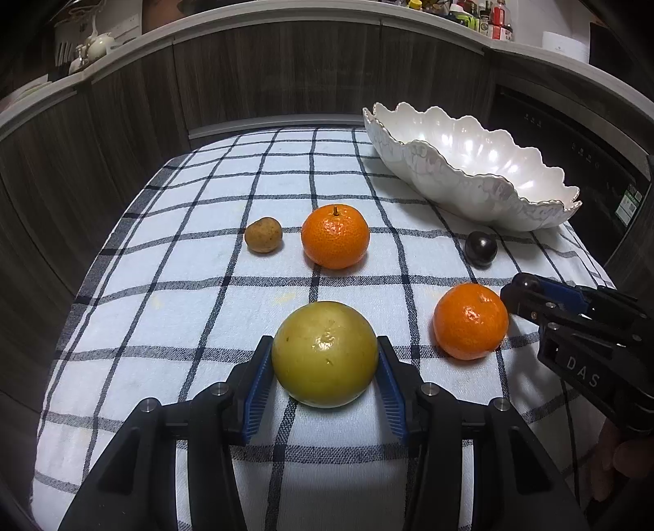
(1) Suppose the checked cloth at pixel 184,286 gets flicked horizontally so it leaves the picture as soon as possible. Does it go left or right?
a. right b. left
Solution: b.
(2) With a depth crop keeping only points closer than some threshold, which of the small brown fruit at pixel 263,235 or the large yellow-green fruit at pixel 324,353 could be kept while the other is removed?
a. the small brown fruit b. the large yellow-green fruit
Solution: b.
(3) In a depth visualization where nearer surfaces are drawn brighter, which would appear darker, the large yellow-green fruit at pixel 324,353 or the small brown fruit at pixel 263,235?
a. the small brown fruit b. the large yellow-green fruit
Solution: a.
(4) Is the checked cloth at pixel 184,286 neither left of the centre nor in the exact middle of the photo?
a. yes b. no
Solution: b.
